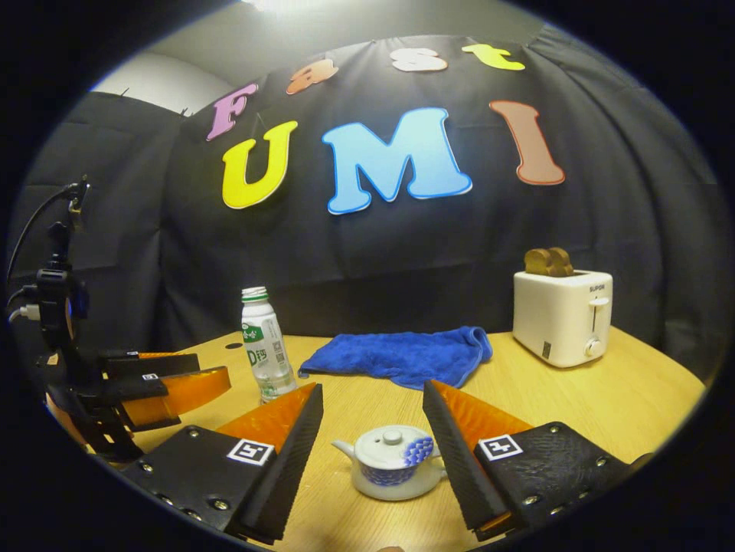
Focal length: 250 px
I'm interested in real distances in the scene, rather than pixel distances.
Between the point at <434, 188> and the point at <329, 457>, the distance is 62 cm.
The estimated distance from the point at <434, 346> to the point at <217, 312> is 76 cm.
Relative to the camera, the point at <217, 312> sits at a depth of 77 cm.
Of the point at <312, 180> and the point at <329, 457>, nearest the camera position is the point at <329, 457>.
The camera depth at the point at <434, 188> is 55 cm.
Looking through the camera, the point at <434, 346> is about 44 cm away.
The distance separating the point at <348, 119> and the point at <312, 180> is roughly 25 cm.
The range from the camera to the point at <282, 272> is 68 cm.
